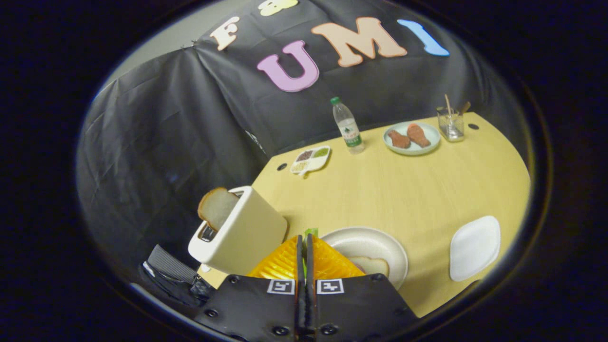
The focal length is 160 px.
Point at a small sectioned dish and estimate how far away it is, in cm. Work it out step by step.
Pixel: (311, 159)
Edge pixels: (291, 167), (330, 154)
Apparent size = √((330 − 291)² + (167 − 154)²) = 41 px
True size ≈ 17.6 cm
Depth = focal length × true size / apparent size = 160 × 17.6 / 41 = 68.7 cm
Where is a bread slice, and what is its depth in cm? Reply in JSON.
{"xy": [216, 207], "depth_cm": 27.6}
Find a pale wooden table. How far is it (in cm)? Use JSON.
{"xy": [403, 190], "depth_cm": 34.3}
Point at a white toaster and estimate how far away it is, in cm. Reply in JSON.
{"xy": [242, 235], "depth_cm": 25.3}
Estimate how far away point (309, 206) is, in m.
0.439
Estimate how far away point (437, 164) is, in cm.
34.6
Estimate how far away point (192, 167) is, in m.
0.719
